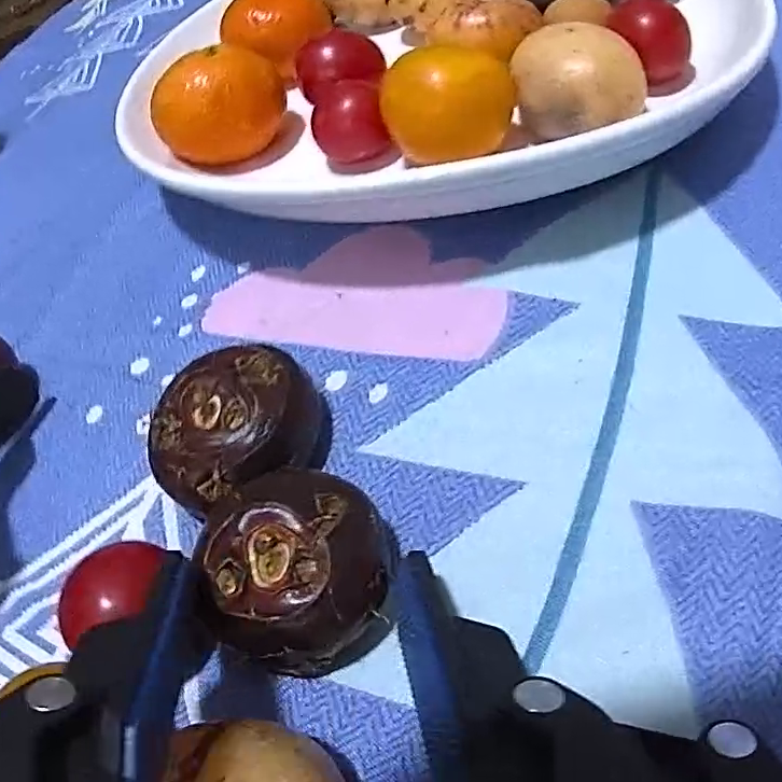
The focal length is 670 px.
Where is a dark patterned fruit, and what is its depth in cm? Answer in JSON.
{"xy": [296, 555], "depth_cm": 11.8}
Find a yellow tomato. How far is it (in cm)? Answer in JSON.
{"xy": [446, 102], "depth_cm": 16.2}
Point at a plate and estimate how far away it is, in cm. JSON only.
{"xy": [727, 1], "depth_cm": 17.1}
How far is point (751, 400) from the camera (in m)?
0.121
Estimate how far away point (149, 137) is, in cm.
22.5
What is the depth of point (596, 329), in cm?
14.8
